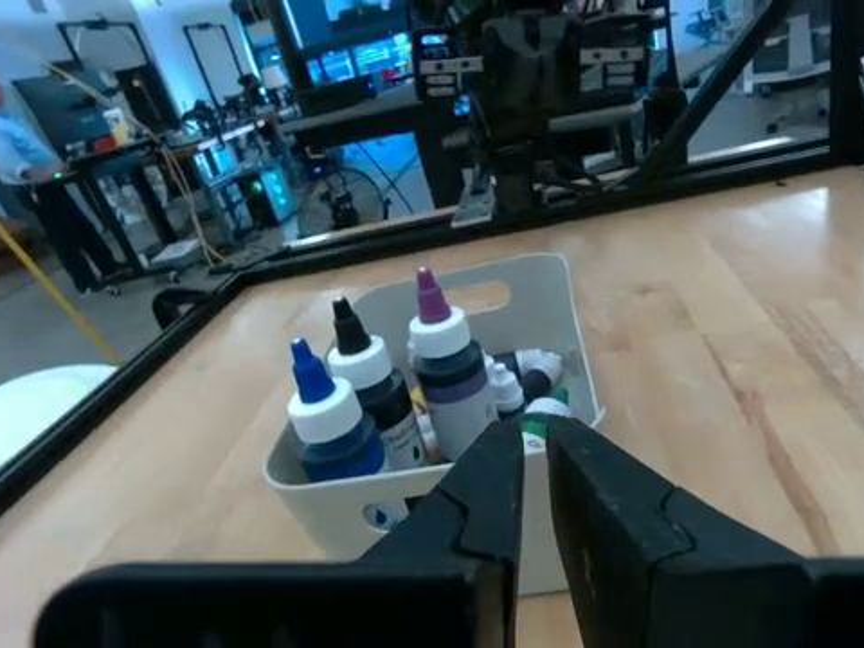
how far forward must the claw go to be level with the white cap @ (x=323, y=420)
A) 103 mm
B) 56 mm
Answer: A
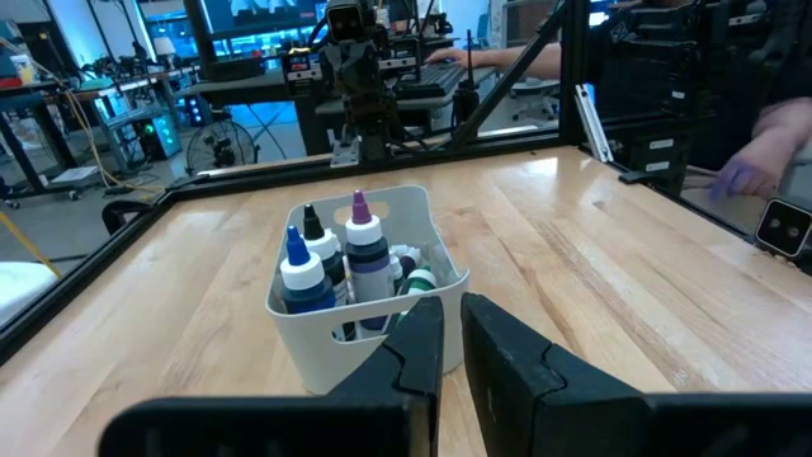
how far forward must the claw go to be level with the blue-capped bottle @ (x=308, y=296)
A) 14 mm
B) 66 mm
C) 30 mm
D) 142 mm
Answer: D
